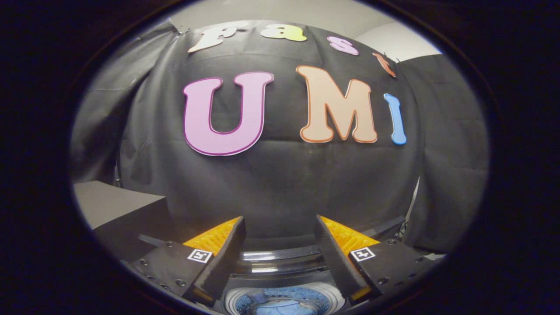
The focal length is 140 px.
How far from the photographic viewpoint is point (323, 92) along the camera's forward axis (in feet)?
1.335

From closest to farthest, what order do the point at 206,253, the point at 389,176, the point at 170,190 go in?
the point at 206,253, the point at 170,190, the point at 389,176

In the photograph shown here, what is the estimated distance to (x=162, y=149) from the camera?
34.5 cm

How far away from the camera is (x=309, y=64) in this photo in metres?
0.402

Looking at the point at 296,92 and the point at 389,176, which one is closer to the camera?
the point at 296,92

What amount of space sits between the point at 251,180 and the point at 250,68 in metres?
0.425

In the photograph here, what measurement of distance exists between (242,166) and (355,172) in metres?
0.367

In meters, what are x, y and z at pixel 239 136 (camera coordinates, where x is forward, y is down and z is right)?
(0.382, -0.087, -0.120)

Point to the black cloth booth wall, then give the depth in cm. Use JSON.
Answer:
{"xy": [280, 183], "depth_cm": 40.7}

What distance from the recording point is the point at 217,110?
1.214 ft

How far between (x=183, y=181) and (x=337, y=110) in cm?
55.3

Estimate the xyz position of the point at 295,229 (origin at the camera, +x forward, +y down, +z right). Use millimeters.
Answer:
(420, 248, 41)

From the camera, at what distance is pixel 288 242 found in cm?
41.3

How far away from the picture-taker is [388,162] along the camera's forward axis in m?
0.473

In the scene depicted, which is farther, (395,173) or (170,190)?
(395,173)

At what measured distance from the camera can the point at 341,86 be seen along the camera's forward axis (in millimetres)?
422

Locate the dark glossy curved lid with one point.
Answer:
[280,262]

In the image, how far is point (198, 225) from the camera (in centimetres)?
37.4

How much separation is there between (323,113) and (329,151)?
0.137 m

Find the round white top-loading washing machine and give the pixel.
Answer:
[283, 302]
